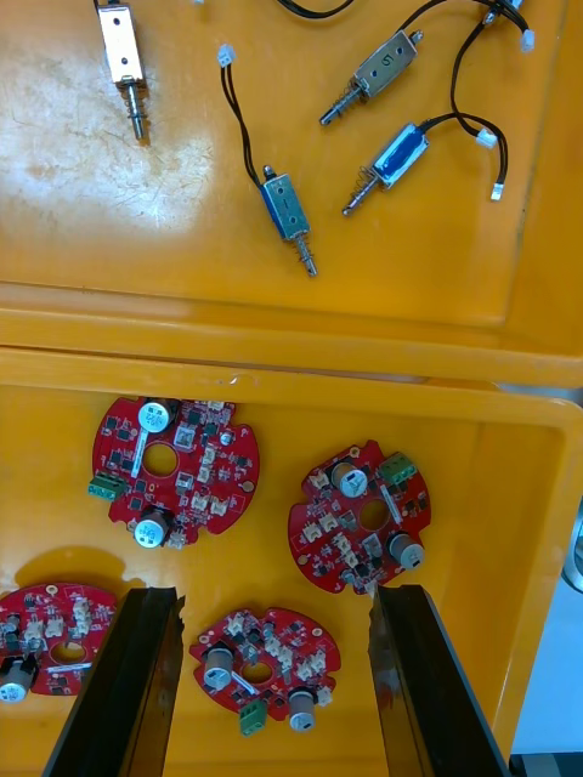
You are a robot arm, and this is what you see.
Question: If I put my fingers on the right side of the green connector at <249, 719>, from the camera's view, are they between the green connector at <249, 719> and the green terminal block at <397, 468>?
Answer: yes

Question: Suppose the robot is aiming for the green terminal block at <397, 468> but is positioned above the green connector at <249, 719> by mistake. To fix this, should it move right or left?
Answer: right

